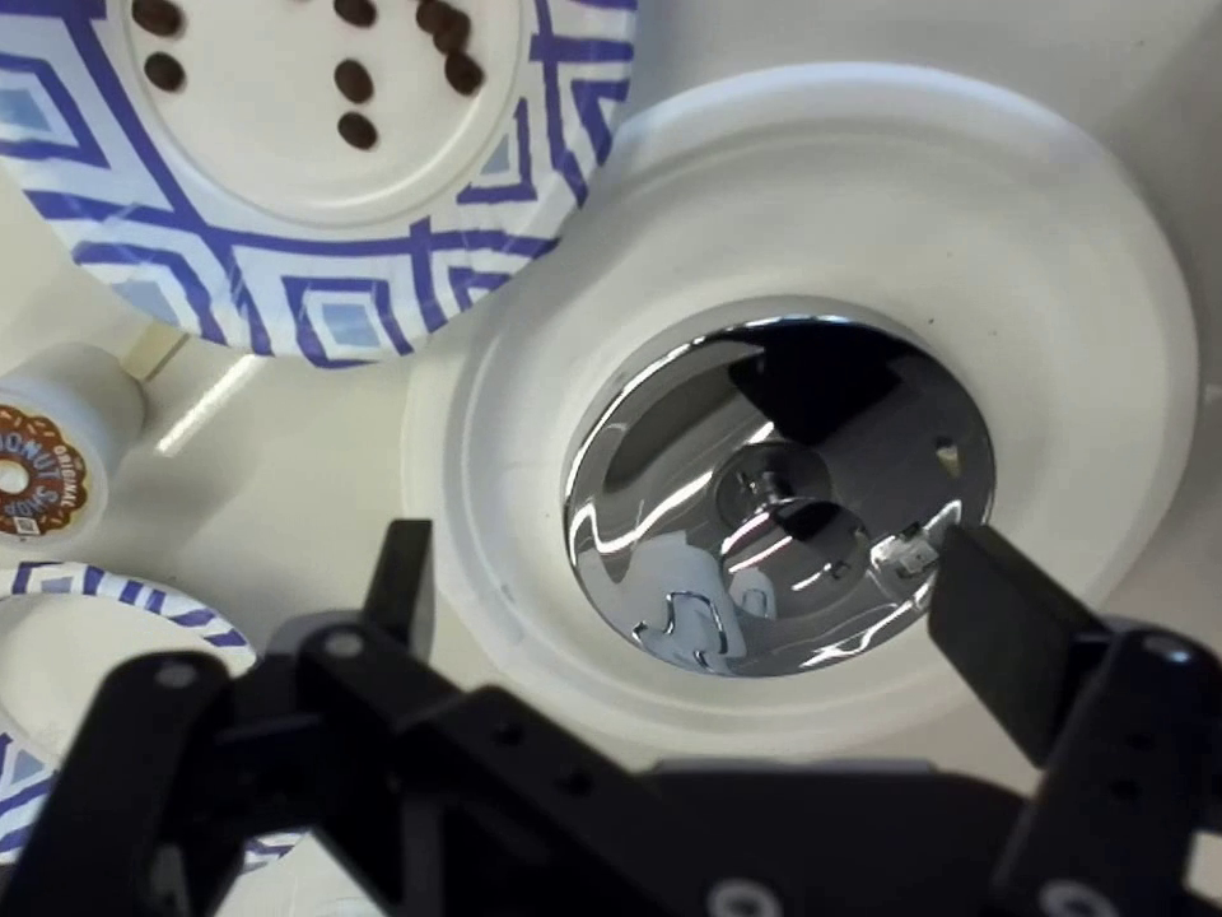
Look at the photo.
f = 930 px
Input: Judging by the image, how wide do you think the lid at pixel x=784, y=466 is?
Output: 126 millimeters
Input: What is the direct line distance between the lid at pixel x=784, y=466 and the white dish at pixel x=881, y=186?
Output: 81 millimeters
